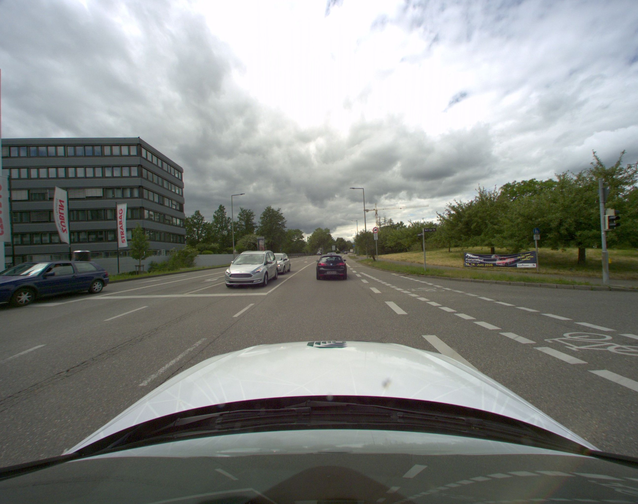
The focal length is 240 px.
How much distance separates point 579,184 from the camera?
15.3m

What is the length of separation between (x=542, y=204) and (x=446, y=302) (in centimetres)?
1389

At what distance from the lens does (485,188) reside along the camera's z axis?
75.6ft

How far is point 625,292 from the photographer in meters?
8.54

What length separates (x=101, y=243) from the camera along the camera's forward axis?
37296 millimetres

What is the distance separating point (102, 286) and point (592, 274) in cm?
2423

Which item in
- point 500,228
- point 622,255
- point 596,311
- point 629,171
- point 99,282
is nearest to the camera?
point 596,311

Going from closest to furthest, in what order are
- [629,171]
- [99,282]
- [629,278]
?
[99,282] < [629,278] < [629,171]

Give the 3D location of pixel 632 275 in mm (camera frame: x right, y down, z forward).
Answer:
(15649, 1227, 12076)

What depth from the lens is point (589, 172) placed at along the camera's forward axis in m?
14.9

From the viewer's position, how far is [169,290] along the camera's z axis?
1037cm

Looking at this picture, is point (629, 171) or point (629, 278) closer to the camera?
point (629, 278)

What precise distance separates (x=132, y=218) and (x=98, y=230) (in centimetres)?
506

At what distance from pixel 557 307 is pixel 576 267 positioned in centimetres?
1226

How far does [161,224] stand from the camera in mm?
42671

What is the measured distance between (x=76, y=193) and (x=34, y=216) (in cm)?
719

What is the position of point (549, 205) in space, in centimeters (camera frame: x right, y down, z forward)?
(1359, -270, 1435)

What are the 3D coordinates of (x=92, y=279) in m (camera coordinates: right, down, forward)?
(-9.61, 1.19, 9.95)

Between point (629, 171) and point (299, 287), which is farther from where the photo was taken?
point (629, 171)

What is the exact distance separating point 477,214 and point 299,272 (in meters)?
17.4

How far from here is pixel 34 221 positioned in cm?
3688

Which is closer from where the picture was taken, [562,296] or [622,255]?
[562,296]

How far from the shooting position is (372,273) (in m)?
16.8
